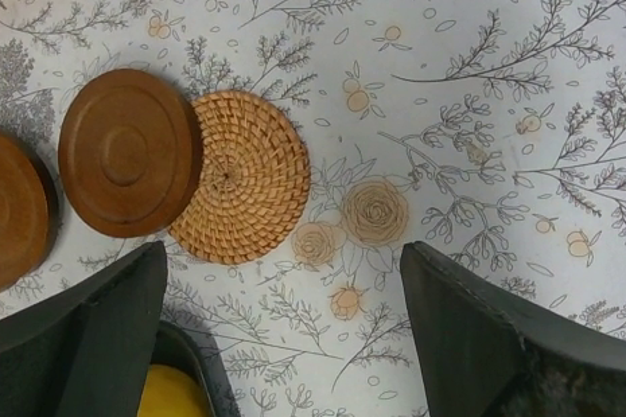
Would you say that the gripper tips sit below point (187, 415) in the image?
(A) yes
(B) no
B
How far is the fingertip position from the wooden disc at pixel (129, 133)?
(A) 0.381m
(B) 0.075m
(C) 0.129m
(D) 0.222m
D
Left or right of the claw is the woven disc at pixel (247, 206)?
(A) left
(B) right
A
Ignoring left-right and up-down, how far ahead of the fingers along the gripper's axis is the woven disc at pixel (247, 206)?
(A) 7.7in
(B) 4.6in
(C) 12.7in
B
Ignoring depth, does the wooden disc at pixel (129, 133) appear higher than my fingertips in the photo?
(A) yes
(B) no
A
